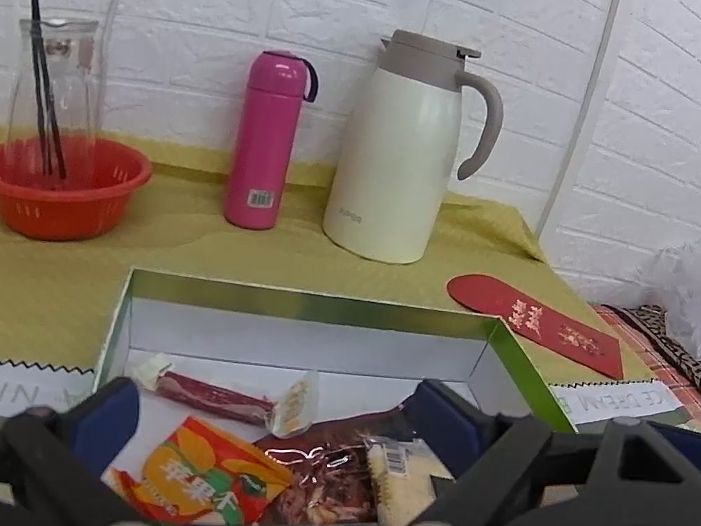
Suppose a caption reads 'the cream thermos jug appears on the right side of the pink bottle at (274, 95)'. Is the caption correct?
Answer:
yes
Which is nearer to bumping into the top border of the picture: the red packet at (577, 342) or the cream thermos jug?
Answer:
the cream thermos jug
To stop the red packet at (577, 342) from being pushed sideways into the cream thermos jug, which side of the red packet at (577, 342) should a stopper go on, right or left, as the camera sees it?
Answer:
left
In the camera image, which one lacks the other on its left side: the pink bottle at (274, 95) or the red packet at (577, 342)?
Answer:
the pink bottle
